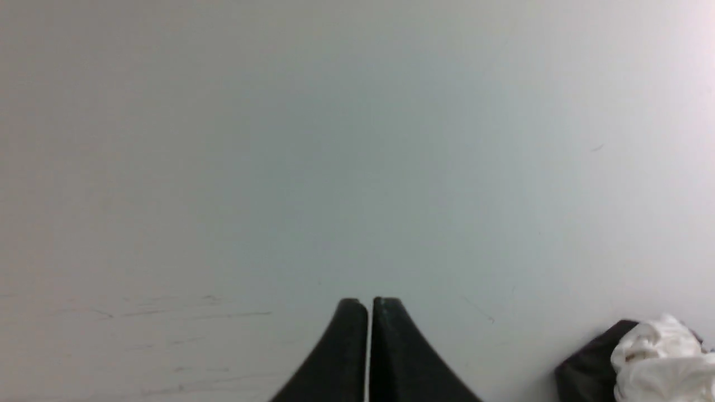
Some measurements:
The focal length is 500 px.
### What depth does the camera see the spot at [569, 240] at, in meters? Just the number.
0.772

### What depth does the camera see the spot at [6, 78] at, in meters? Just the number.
0.712

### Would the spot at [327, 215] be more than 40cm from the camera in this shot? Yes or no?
yes

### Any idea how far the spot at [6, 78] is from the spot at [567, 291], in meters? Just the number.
0.878

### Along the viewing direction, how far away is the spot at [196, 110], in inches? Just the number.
28.7

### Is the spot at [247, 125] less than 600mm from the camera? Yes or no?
no

